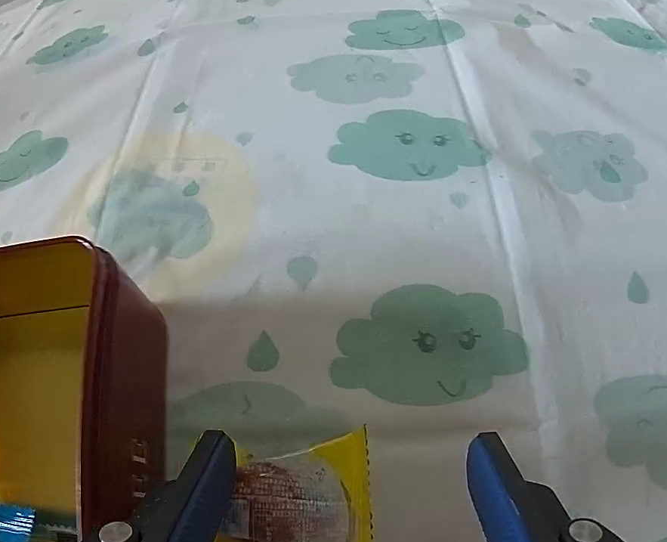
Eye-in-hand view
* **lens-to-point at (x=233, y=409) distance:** 14.8 centimeters
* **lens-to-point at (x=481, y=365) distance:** 15.1 centimeters
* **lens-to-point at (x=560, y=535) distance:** 6.3 centimeters
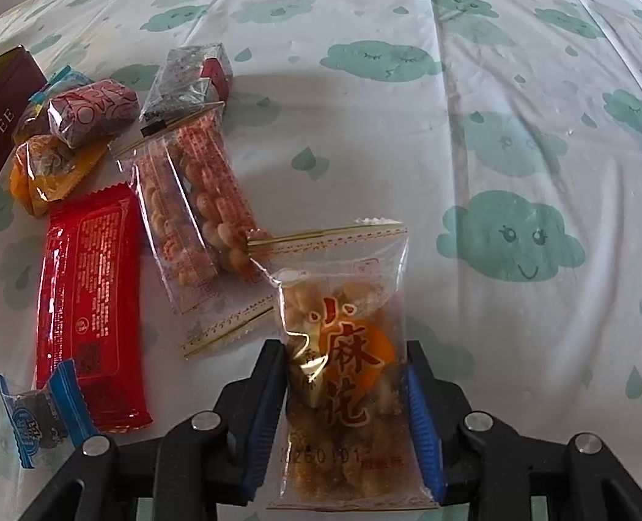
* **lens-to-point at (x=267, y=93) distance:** 19.5 centimeters
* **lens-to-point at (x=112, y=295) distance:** 13.4 centimeters
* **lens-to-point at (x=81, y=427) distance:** 10.3 centimeters
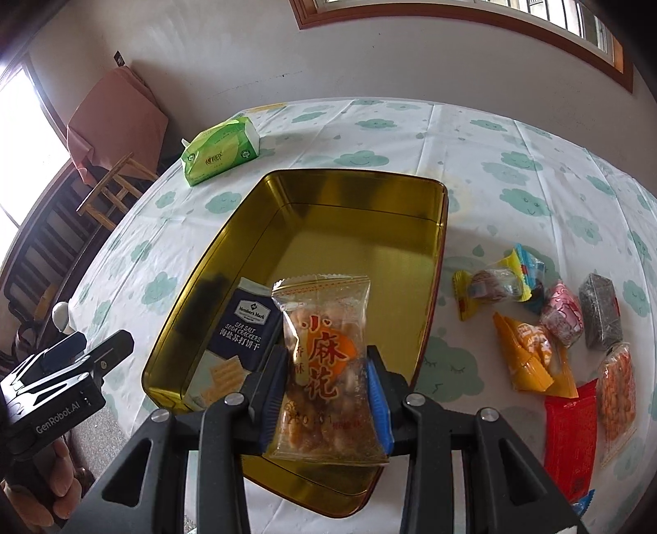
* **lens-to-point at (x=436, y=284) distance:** 13.4 centimeters
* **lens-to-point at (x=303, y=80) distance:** 98.3 centimeters
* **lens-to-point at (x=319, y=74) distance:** 92.3 centimeters
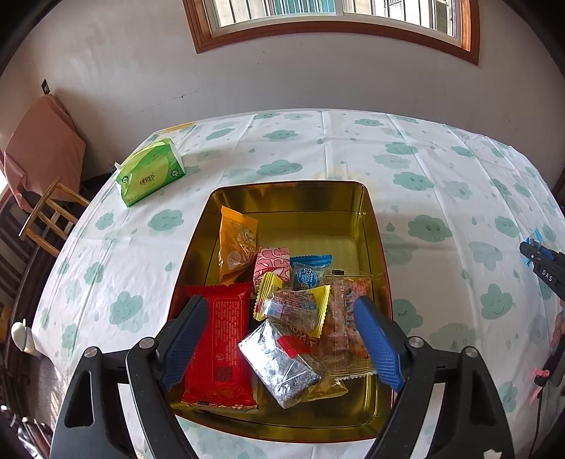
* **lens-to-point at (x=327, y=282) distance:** 18.6 centimeters
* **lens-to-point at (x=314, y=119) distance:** 43.3 centimeters
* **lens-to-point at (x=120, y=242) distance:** 29.1 centimeters
